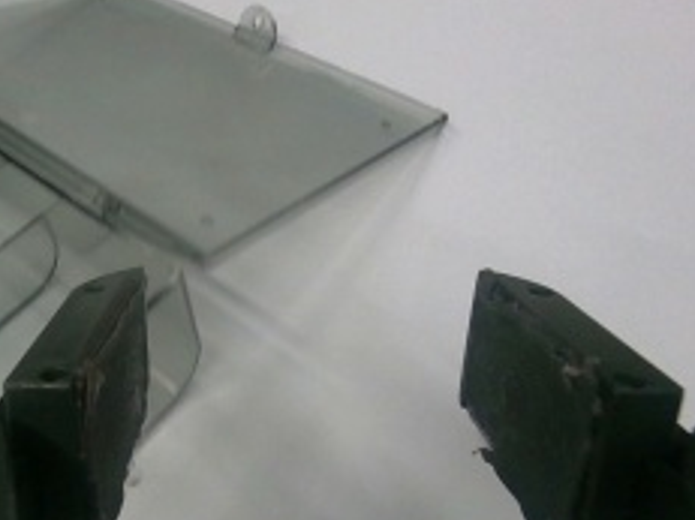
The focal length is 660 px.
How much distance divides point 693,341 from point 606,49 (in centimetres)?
13.1

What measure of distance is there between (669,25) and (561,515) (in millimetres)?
257

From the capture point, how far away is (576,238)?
213 millimetres

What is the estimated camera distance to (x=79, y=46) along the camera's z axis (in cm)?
27.4

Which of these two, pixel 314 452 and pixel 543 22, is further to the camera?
pixel 543 22

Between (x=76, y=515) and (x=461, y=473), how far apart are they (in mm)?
116

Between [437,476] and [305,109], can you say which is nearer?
[437,476]

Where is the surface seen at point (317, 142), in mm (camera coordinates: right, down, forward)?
(-12, -42, 237)

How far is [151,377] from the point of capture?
0.175 metres

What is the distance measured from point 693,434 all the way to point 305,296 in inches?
5.21

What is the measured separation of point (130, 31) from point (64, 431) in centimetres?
25.4

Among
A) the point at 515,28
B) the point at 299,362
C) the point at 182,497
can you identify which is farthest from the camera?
the point at 515,28

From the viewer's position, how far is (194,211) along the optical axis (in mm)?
216

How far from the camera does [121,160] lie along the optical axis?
23.0cm

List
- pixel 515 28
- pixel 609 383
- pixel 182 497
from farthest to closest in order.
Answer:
pixel 515 28, pixel 182 497, pixel 609 383

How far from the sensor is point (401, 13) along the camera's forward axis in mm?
288

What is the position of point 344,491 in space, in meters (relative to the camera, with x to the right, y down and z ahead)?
(-0.001, 0.057, 0.160)

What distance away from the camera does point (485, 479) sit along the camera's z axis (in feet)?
0.540

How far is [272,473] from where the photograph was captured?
16.2 centimetres

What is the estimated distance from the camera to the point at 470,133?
242 mm

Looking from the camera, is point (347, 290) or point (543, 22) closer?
point (347, 290)

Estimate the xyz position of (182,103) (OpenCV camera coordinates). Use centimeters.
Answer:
(-6.4, -6.1, 25.0)

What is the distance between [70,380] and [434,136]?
0.193 meters
